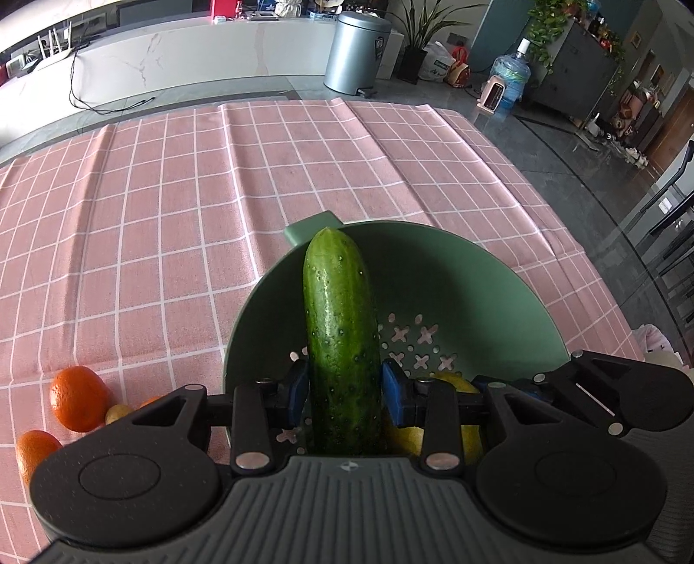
- distance camera to the green cucumber at column 341, row 330 (mm): 136
- the grey bin at column 358, row 52 depth estimate (mm): 1145
- deeper of point column 535, row 390 and the green colander basket at column 499, row 300: green colander basket at column 499, row 300
- depth to point column 614, row 205 (mm): 1632
- nearer to lens (point column 227, row 262 / point column 526, row 152): point column 227, row 262
- closer one (point column 271, row 417, point column 505, row 259): point column 271, row 417
- depth to point column 590, row 175 (mm): 1749
